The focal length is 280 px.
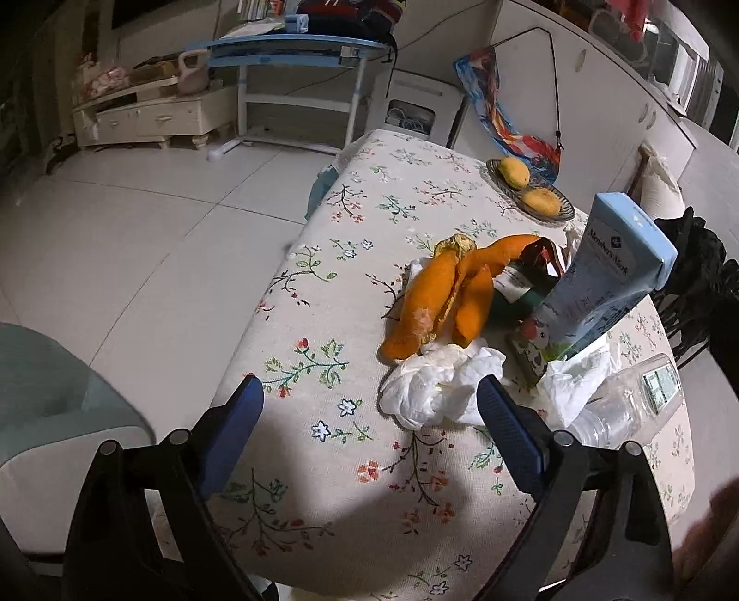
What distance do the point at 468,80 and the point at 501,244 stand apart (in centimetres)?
99.7

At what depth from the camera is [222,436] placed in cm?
7.2

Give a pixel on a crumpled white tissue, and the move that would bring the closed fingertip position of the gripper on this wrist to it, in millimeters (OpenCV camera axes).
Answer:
(439, 384), offset (33, 4, -6)

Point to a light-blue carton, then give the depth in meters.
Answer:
(601, 287), 0.093 meters

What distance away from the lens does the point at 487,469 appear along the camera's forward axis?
0.121 meters

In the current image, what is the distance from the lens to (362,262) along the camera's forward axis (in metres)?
0.196

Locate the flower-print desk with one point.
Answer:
(324,296)

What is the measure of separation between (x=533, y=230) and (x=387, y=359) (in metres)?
0.256

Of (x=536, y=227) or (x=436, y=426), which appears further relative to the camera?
(x=536, y=227)

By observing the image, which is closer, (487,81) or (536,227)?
(536,227)

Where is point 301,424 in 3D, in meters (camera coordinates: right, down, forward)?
(-0.031, 0.058, 0.122)

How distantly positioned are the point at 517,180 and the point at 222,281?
0.695m

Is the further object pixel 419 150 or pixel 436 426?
pixel 419 150

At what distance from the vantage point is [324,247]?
0.647 feet

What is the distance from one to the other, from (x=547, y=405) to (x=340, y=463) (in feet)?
0.324

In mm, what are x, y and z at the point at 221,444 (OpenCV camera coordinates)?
(-44, 43, 70)

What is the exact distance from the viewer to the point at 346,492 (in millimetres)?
106

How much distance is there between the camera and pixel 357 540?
0.091 m

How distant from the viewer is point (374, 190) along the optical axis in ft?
0.847

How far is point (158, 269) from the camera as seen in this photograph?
0.658 metres

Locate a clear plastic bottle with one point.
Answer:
[633, 398]
